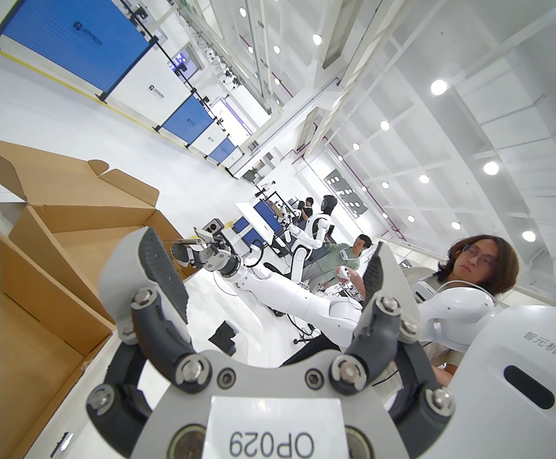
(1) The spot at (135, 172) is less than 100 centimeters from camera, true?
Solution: no
